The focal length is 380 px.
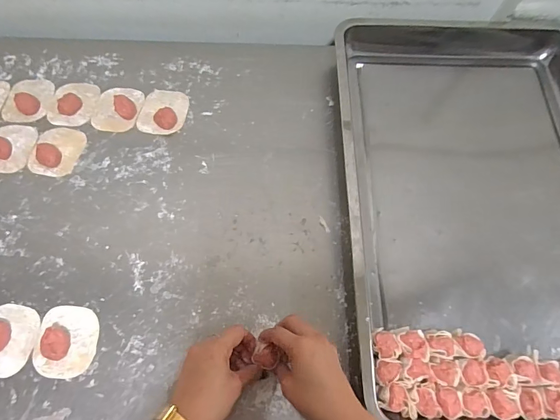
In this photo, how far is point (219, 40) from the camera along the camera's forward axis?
2.148 ft

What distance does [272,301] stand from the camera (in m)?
0.489

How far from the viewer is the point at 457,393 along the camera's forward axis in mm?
434

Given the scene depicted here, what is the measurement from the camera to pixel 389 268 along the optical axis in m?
0.522

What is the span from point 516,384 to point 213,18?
665 mm

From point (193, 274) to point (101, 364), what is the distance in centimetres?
15.3

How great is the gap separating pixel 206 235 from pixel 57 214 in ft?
0.702

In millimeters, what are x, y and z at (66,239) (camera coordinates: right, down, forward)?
(-292, 40, 494)

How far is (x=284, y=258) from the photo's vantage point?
51.3 centimetres

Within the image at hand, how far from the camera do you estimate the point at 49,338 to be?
424 millimetres

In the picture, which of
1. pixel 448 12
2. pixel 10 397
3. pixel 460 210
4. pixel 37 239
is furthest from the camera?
pixel 448 12

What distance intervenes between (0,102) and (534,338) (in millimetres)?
828

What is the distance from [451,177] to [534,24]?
29.4cm

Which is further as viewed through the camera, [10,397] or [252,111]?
[252,111]

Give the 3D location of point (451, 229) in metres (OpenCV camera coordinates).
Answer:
(0.240, 0.028, 0.559)

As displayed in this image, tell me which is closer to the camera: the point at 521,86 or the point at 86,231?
the point at 86,231

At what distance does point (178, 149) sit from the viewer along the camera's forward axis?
1.851ft

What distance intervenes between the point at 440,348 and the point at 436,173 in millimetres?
279

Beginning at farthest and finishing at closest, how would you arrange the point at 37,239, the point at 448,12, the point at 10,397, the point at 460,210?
the point at 448,12
the point at 460,210
the point at 37,239
the point at 10,397

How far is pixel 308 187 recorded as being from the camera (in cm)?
55.7

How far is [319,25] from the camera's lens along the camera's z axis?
0.667m

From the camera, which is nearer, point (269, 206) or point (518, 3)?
point (269, 206)

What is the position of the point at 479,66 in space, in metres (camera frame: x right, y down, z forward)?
(0.359, -0.260, 0.723)
